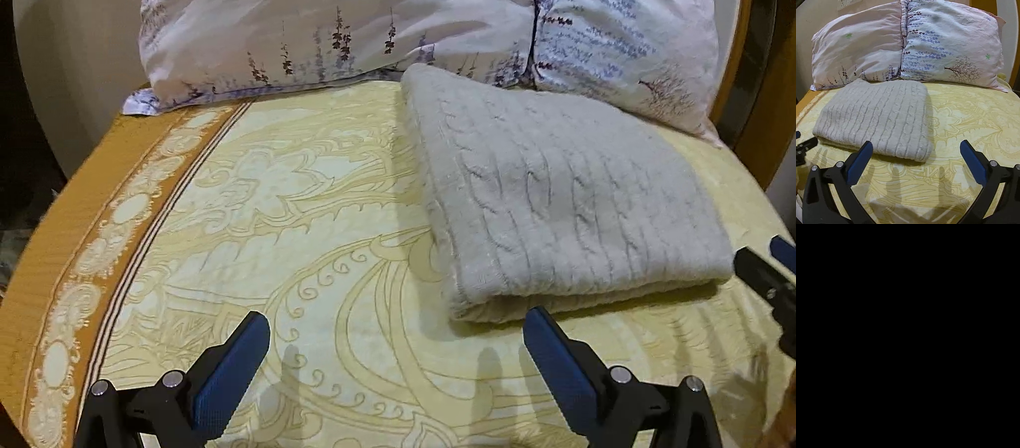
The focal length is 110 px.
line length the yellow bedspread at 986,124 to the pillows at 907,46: 13.1 inches.
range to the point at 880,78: 14.6 inches.
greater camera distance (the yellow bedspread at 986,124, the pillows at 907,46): The pillows.
